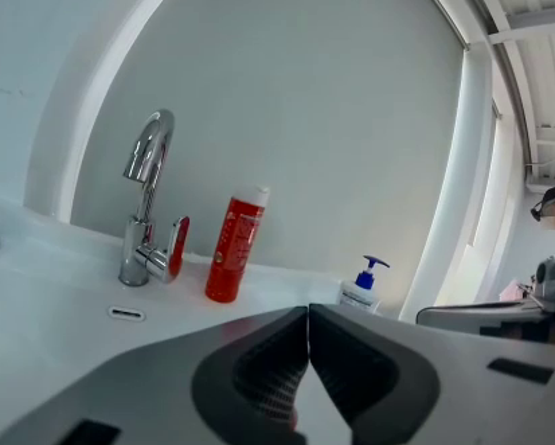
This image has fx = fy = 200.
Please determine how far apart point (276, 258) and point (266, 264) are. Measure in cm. about 3.4 centimeters
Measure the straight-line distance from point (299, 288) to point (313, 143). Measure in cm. about 42.1 centimeters
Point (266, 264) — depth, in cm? about 62.1 centimeters
